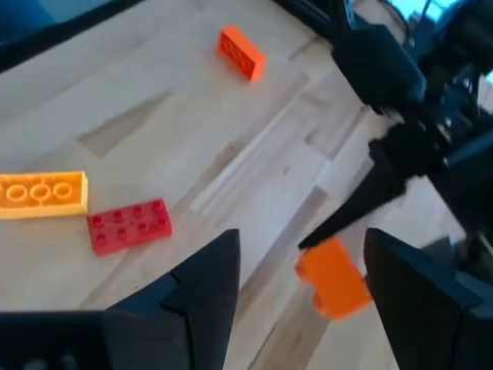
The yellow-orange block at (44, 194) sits 28 cm from the camera.
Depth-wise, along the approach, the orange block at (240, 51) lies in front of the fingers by 34 cm.
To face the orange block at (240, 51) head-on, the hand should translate 5 cm left and 7 cm up.
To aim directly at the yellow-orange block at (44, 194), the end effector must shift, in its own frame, down.
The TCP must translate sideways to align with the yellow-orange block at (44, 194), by 20 cm left.
